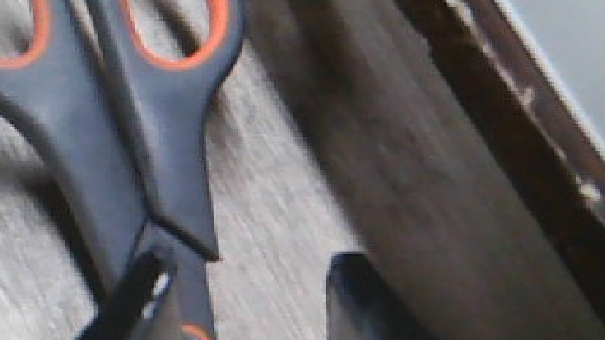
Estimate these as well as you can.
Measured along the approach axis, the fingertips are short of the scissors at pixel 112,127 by 5.2 centimetres.
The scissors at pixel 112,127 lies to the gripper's left.
